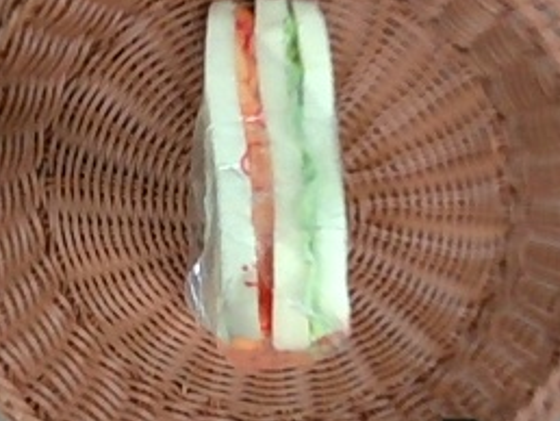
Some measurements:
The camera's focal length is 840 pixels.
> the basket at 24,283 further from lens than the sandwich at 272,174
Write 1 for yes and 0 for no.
1
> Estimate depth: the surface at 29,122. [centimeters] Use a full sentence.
From the viewpoint of this photo, the surface at 29,122 is 37.4 centimetres away.
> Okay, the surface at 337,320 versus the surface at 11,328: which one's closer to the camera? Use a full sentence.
Of the two, the surface at 337,320 and the surface at 11,328, the one nearest the camera is the surface at 337,320.
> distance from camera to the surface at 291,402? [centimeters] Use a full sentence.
The estimated depth of the surface at 291,402 from the camera is 41.7 centimetres.
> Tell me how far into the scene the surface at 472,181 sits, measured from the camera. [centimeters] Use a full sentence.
The distance from the camera to the surface at 472,181 is 38.9 centimetres.
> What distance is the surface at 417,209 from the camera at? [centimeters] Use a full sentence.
In camera coordinates, the surface at 417,209 has a depth of 38.9 centimetres.
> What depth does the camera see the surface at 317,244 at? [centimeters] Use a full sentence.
Relative to the camera, the surface at 317,244 sits at a depth of 29.8 centimetres.
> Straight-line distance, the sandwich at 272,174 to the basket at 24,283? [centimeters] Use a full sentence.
The real-world distance between the sandwich at 272,174 and the basket at 24,283 is approximately 14.9 centimetres.
